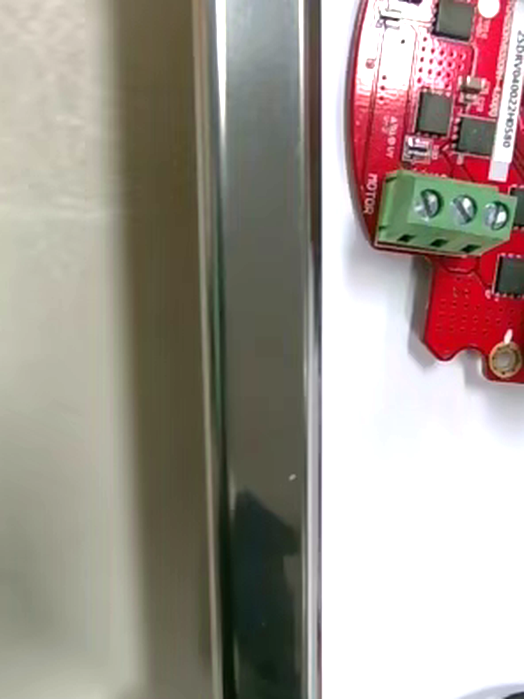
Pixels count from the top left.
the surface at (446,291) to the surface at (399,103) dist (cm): 3
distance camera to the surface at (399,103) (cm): 11
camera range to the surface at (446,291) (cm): 12
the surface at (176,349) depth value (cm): 10
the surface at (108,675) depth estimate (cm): 11
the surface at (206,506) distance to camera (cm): 11
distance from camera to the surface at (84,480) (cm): 10
